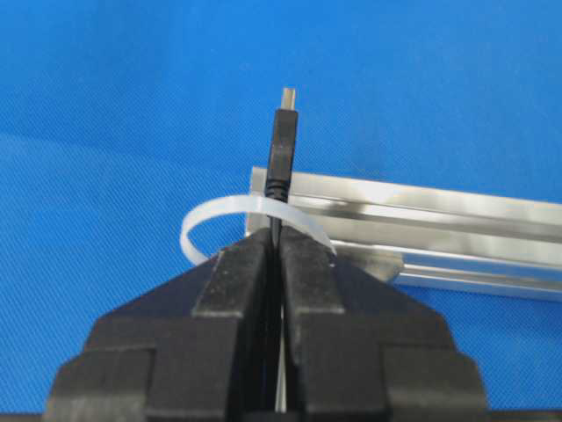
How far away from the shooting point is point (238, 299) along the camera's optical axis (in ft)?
0.310

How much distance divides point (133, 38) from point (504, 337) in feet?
0.673

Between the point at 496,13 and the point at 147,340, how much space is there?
0.913 ft

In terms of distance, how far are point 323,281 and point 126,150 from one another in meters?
0.154

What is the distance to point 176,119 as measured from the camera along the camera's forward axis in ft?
0.799

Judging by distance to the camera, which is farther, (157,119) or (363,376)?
(157,119)

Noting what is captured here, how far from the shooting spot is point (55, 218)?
216 mm

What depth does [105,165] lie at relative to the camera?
0.229 m

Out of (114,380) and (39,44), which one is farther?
(39,44)

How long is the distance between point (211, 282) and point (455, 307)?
5.48 inches

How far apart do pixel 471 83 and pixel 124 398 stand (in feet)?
0.799

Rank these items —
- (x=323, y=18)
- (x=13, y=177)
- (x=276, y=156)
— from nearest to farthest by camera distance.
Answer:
(x=276, y=156) → (x=13, y=177) → (x=323, y=18)

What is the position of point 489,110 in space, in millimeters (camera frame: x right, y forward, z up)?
(97, 261, 50)

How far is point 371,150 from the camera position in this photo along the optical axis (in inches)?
9.60

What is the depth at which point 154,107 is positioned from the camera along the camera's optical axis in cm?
24.6

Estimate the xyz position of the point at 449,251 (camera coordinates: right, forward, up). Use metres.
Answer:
(0.059, 0.195, -0.011)

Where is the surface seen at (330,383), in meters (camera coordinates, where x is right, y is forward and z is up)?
(0.006, 0.070, -0.020)

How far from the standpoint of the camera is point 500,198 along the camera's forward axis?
0.206 m

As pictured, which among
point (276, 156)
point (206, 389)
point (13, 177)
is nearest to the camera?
point (206, 389)

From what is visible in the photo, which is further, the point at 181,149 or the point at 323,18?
the point at 323,18

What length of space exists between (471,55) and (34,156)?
0.671 feet

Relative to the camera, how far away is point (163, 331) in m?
0.079

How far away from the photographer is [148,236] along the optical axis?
8.46 inches
